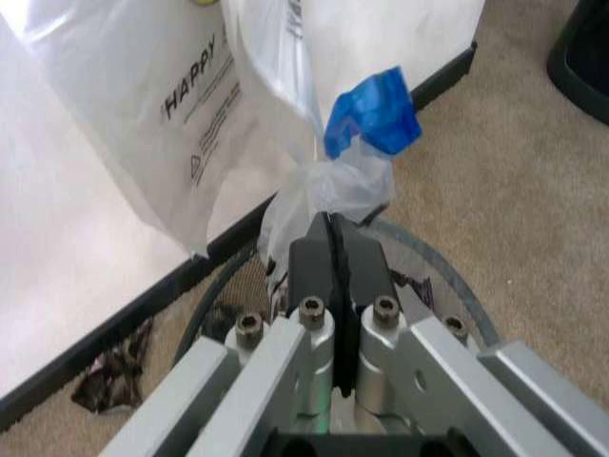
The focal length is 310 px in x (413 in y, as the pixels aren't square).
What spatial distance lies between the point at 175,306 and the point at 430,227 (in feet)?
1.458

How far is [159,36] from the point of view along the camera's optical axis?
8.66 inches

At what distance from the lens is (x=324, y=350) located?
0.282 feet

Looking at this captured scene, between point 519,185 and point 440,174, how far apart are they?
0.138 metres

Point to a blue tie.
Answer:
(374, 116)

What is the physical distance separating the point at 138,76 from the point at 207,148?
106 mm

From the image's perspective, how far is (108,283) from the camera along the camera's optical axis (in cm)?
41.7

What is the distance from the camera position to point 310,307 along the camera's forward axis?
0.092 m

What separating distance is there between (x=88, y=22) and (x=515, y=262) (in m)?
0.588

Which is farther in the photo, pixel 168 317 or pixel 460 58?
pixel 460 58

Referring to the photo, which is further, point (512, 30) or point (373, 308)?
point (512, 30)

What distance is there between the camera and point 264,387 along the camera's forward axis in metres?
0.063

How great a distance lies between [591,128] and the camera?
596 millimetres

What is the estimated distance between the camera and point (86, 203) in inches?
13.16

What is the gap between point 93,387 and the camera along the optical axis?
46.0cm

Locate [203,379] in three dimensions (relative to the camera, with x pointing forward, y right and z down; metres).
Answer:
(0.068, -0.022, 0.025)

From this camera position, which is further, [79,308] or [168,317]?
[168,317]

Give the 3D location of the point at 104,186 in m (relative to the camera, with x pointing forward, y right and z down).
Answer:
(0.336, -0.218, -0.035)
